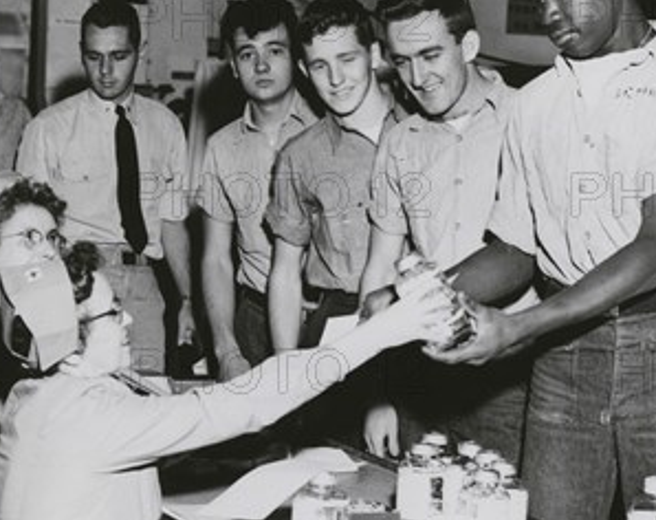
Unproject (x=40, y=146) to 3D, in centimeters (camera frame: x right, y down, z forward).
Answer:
(-112, -44, 650)

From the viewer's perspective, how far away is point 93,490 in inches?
127

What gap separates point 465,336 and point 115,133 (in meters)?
3.11

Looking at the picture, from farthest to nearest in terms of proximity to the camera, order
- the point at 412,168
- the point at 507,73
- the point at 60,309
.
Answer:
1. the point at 507,73
2. the point at 412,168
3. the point at 60,309

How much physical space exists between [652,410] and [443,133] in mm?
1346

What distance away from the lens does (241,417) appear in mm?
3301

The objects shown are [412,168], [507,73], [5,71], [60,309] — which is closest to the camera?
[60,309]

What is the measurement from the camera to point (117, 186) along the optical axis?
6566mm

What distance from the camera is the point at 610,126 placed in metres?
3.93

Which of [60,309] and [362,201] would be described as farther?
[362,201]

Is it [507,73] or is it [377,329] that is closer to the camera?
[377,329]

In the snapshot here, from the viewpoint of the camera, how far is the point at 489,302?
4.37m

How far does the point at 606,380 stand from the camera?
390 centimetres

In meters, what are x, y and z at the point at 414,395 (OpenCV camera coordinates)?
(0.28, 0.43, 5.31)

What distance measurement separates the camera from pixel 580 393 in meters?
3.95

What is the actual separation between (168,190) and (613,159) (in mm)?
3028

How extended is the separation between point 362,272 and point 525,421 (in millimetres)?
1111

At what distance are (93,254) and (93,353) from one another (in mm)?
219

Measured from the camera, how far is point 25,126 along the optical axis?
681 centimetres

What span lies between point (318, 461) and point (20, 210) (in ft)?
3.22

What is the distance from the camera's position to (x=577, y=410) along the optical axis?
396 centimetres

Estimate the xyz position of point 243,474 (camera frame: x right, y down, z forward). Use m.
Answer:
(-0.22, 0.55, 4.21)
